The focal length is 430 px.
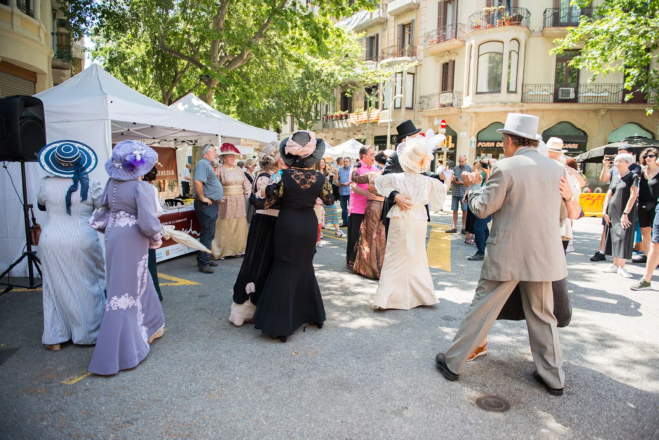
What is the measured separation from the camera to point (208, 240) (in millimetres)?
6914

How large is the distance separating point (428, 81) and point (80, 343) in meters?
27.2

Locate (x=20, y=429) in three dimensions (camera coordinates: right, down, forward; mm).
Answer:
(-1944, 1316, 2674)

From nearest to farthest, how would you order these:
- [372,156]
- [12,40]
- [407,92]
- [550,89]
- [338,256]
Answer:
[372,156] < [338,256] < [12,40] < [550,89] < [407,92]

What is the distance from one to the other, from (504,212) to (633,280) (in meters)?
4.72

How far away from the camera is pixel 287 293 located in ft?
12.8

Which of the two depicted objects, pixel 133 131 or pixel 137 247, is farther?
pixel 133 131

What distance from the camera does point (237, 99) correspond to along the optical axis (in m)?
18.0

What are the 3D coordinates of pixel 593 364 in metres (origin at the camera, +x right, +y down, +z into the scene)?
(2.22, 1.22, 3.57)

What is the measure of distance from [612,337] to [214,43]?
1316 cm

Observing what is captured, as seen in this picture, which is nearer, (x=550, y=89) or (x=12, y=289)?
(x=12, y=289)

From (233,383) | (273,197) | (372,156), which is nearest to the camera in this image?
(233,383)

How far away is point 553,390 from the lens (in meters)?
3.04

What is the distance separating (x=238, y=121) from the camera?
9422mm

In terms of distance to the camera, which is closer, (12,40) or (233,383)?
(233,383)

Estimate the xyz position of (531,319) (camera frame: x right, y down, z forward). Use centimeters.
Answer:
(148, 73, 311)

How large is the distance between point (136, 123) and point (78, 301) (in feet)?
10.9

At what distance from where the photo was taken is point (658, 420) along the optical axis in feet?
9.12

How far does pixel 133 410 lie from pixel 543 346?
2898mm

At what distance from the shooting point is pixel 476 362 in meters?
3.57

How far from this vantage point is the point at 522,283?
3.10 metres

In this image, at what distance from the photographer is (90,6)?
13.0 meters

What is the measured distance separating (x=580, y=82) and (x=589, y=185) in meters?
5.73
